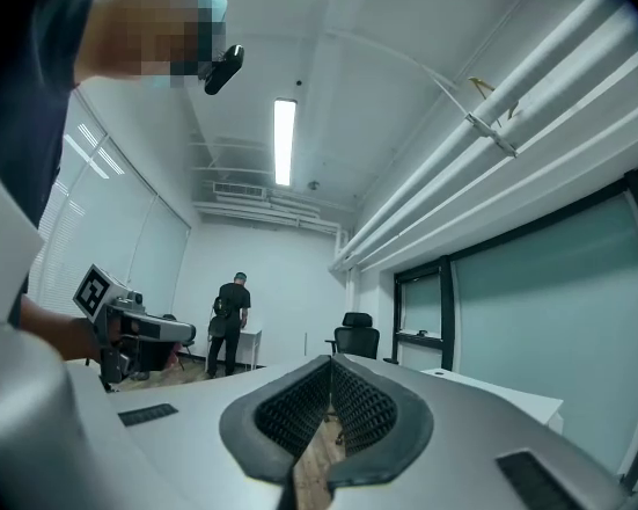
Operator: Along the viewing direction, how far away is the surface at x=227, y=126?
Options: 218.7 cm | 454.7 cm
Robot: 218.7 cm
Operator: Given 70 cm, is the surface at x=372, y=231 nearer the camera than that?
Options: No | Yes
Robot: No
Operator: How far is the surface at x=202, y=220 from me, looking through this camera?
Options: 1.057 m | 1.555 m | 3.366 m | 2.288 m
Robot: 3.366 m
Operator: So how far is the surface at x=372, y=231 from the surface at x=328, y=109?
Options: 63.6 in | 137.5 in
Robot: 63.6 in
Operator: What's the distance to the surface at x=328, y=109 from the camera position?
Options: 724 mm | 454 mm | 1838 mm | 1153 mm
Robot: 1838 mm
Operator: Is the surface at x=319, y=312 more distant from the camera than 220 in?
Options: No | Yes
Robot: No
